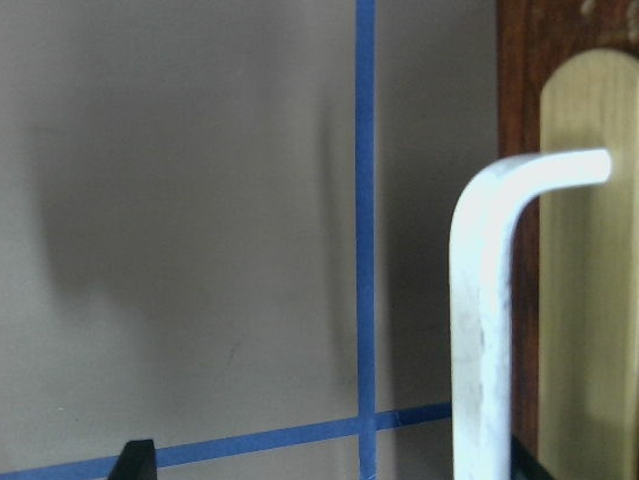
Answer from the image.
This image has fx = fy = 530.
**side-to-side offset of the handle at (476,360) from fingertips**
Just about 38 millimeters right.

